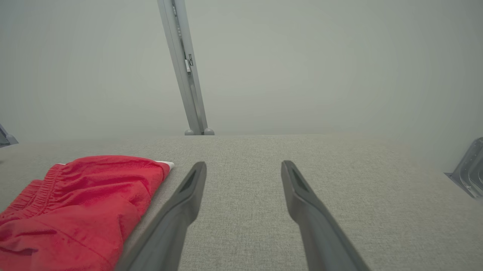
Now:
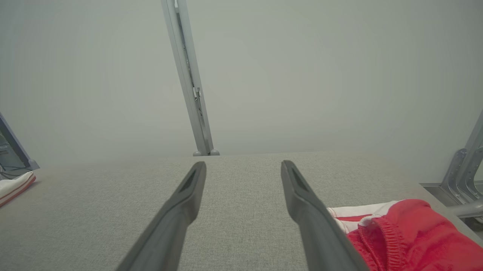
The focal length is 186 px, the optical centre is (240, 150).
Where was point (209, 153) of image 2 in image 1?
[202, 132]
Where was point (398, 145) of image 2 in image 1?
[412, 131]
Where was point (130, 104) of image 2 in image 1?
[112, 74]
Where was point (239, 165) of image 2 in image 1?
[236, 149]
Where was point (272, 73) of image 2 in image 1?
[278, 40]
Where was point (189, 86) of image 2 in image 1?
[180, 56]
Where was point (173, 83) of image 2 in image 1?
[161, 49]
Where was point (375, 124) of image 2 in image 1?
[390, 106]
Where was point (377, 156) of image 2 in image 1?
[398, 142]
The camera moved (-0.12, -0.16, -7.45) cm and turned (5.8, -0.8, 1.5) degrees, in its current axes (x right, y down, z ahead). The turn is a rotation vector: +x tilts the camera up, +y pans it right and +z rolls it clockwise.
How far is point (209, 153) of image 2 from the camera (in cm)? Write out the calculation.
Match in image 1: (202, 132)
Lens distortion: small
Corrected for the turn = (202, 132) rotated by (-5.8, 0.8, -1.5) degrees = (205, 152)
Shift in x = 205 - 209 = -4 px, too small to triangulate
Depth ≈ 82.2 cm
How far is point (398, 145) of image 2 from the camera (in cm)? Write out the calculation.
Match in image 1: (412, 131)
Lens distortion: too large to triangulate
Depth ≈ 67.5 cm
